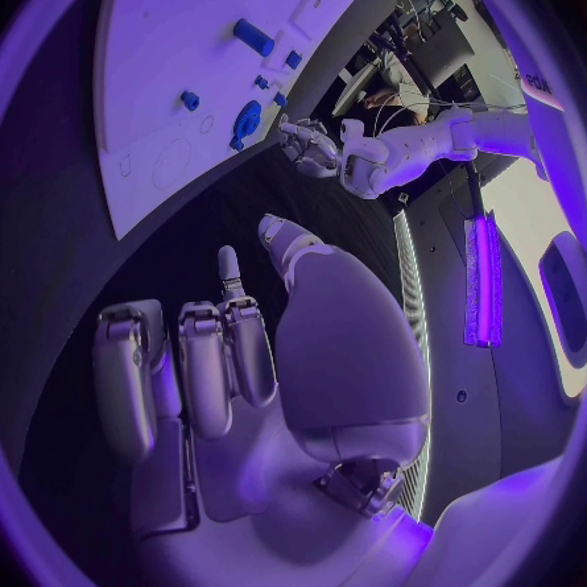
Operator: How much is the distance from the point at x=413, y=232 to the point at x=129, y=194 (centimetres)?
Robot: 274.8 cm.
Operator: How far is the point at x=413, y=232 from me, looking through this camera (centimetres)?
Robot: 209.0 cm.
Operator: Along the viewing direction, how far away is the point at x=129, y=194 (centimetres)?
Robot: 13.1 cm.
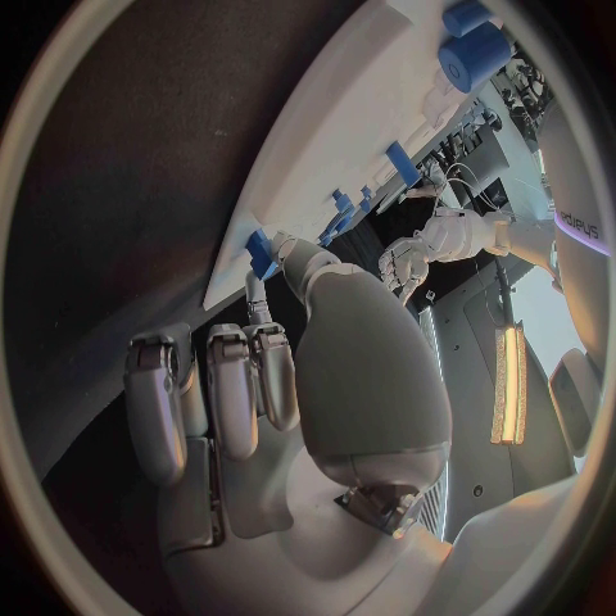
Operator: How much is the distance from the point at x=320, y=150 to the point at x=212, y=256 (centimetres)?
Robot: 9.1 cm.
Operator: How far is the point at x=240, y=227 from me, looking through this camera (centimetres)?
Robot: 10.2 cm.
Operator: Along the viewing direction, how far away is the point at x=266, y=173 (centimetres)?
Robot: 7.4 cm.
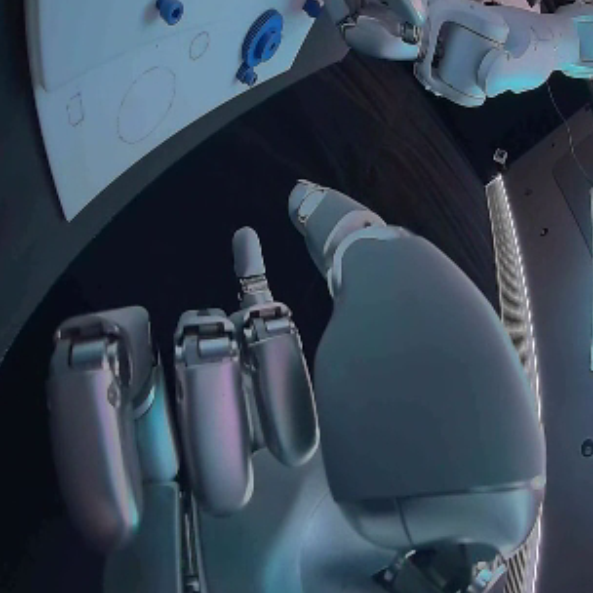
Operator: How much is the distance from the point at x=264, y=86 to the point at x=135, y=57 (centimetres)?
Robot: 30.3 cm.
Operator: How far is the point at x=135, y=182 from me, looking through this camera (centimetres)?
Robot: 26.6 cm.
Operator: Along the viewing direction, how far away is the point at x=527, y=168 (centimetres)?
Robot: 180.8 cm.
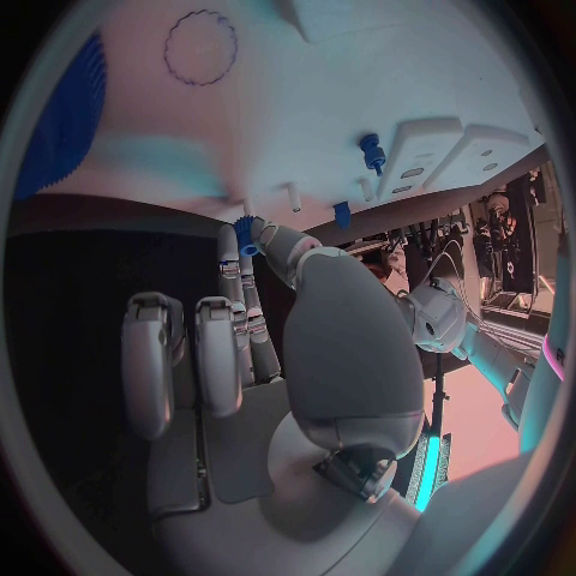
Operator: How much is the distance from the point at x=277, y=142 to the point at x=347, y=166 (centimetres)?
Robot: 6.6 cm.
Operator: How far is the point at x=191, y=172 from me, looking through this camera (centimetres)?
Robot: 7.6 cm.
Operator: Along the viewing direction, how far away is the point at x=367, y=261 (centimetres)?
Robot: 176.9 cm.
